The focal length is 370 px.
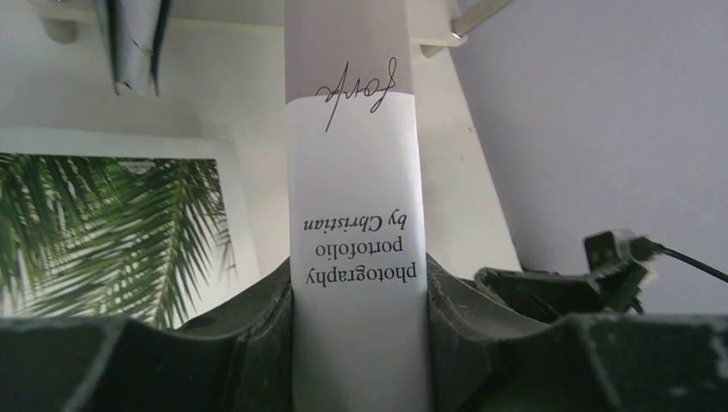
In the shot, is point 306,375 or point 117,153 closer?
point 306,375

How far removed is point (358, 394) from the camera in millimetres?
94

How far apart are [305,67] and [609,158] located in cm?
56.9

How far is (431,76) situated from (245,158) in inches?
13.34

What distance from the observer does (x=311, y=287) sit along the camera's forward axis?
0.318 ft

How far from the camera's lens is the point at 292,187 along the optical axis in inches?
4.10

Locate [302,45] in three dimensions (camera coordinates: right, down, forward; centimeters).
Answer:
(-1.9, -4.8, 10.9)

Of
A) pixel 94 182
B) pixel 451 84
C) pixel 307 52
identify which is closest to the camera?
pixel 307 52

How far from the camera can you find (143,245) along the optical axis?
0.896 ft

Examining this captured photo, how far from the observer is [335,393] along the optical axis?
0.310 ft

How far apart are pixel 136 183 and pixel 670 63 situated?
0.599 meters

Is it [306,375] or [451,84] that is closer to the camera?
[306,375]

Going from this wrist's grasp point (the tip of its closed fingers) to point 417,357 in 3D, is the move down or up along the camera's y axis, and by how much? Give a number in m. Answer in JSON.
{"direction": "down", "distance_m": 0.021}

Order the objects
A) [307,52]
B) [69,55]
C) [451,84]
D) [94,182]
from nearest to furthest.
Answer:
[307,52]
[94,182]
[69,55]
[451,84]

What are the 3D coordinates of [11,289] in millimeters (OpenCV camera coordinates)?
(-208, 48, 214)

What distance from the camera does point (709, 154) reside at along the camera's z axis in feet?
1.489

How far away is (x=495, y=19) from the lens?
588mm

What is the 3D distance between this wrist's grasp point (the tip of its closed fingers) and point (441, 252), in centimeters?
40.4

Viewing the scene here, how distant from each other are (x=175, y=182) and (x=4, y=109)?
0.142 metres

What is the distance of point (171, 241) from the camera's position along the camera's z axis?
290 millimetres

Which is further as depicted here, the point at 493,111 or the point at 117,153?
the point at 493,111

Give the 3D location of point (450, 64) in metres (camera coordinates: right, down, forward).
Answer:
(0.142, -0.239, 0.618)

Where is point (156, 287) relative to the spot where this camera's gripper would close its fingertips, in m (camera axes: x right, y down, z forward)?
(-0.155, 0.042, 0.125)

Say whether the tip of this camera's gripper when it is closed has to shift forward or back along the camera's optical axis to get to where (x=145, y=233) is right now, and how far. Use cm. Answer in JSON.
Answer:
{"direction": "forward", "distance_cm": 12.7}

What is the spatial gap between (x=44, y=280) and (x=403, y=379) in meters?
0.246

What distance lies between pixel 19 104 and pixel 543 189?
672mm

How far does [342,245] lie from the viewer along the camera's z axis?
0.320ft
